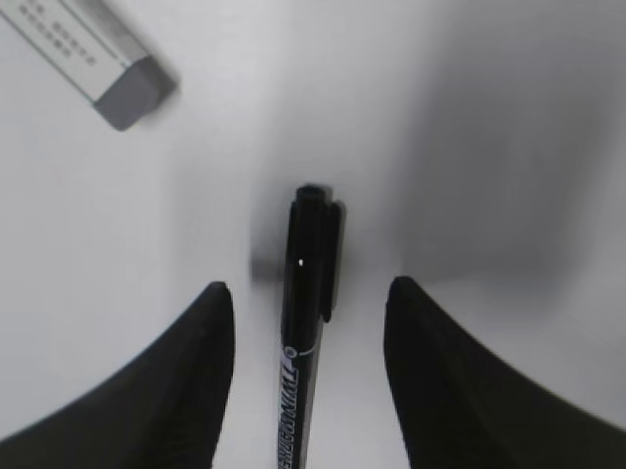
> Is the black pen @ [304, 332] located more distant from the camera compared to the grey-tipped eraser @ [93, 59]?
yes
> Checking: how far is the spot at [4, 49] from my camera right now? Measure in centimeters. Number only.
11.2
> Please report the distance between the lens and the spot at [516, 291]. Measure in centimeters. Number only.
13.5
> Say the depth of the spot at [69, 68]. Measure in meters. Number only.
0.104
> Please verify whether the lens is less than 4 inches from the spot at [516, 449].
yes
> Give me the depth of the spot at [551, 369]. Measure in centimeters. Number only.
14.8
